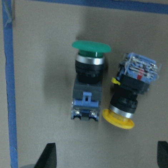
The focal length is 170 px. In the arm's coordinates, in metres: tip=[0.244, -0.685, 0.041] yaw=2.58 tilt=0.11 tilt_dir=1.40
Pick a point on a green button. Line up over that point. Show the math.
Green button: pixel (87, 85)
Spot straight below the gripper: (100, 122)
Offset right in the image: about -0.016 m
Offset up in the image: about 0.053 m
Image right, in the arm's axes = (cos(yaw), sin(yaw)) = (cos(2.58), sin(2.58)) = (-0.846, 0.533)
Image up, in the arm's axes = (-sin(yaw), cos(yaw)) = (-0.533, -0.846)
Move = offset right * image right + offset up * image up = -0.016 * (-0.846, 0.533) + 0.053 * (-0.533, -0.846) = (-0.015, -0.053) m
New position = tip + move = (0.244, -0.685) + (-0.015, -0.053) = (0.229, -0.738) m
Distance to move = sqrt((-0.015)^2 + (-0.053)^2) = 0.055 m
Lined up before the move (within 0.02 m)? 0.055 >= 0.02, so no
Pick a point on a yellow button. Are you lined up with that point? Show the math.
Yellow button: pixel (131, 93)
Spot straight below the gripper: (100, 122)
Offset right in the image: about 0.034 m
Offset up in the image: about 0.042 m
Image right, in the arm's axes = (cos(yaw), sin(yaw)) = (cos(2.58), sin(2.58)) = (-0.846, 0.533)
Image up, in the arm's axes = (-sin(yaw), cos(yaw)) = (-0.533, -0.846)
Move = offset right * image right + offset up * image up = 0.034 * (-0.846, 0.533) + 0.042 * (-0.533, -0.846) = (-0.051, -0.017) m
New position = tip + move = (0.244, -0.685) + (-0.051, -0.017) = (0.193, -0.702) m
Distance to move = sqrt((-0.051)^2 + (-0.017)^2) = 0.054 m
Lined up (within 0.02 m)? 0.054 >= 0.02, so no
